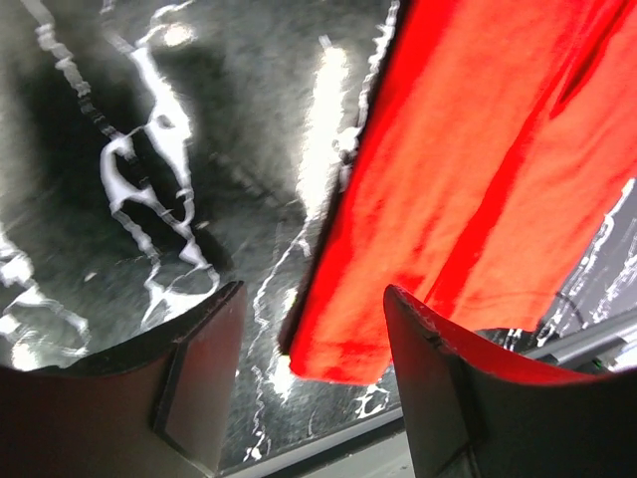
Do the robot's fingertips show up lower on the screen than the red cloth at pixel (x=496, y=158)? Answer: yes
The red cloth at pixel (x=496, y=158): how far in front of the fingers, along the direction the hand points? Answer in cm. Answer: 7.8
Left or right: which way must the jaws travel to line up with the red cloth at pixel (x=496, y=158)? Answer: right
